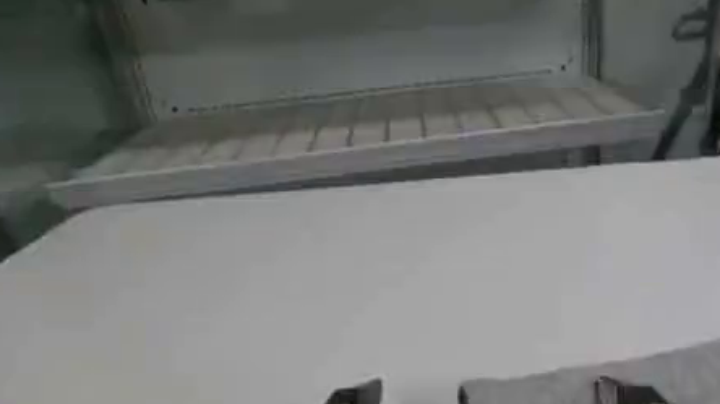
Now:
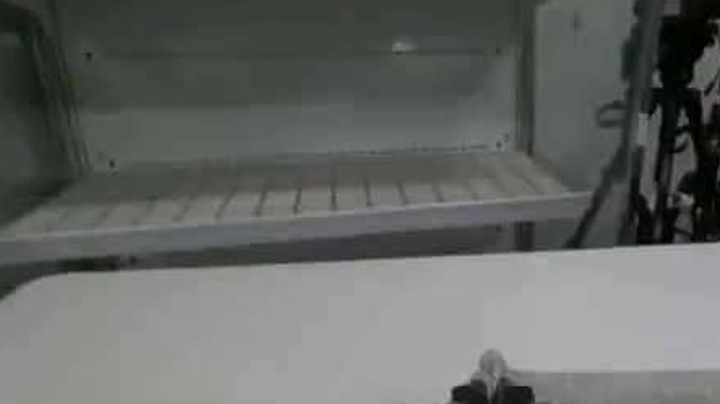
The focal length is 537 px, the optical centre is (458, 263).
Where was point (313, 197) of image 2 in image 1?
[367, 130]
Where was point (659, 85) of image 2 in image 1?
out of view
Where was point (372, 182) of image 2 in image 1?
[427, 113]
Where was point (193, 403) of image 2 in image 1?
[220, 321]
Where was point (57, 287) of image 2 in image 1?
[104, 216]
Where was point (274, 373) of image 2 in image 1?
[305, 292]
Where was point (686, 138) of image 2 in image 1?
out of view
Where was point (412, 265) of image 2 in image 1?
[460, 183]
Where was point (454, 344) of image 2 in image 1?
[502, 260]
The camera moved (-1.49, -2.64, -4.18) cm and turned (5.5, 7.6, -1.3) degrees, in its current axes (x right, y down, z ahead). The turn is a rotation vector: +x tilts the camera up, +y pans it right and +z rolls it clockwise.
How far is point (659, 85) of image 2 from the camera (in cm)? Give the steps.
In image 1: out of view, so can't triangulate
Depth by eye ≈ 105.1 cm
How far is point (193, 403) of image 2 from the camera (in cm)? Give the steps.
In image 1: (220, 321)
Lens distortion: small
Corrected for the turn = (220, 321) rotated by (-5.5, -7.6, 1.3) degrees = (122, 373)
Shift in x = 122 - 193 = -71 px
Pixels from centre = 122 - 458 = -336 px
Depth = (focal length × move right - pixels from centre × move ahead) / shift = (537 × (-1.49) - (-336) × (-4.18)) / (-71) = (-800.13 - 1404.48) / (-71) = -2204.61 / (-71) = 31.1 cm
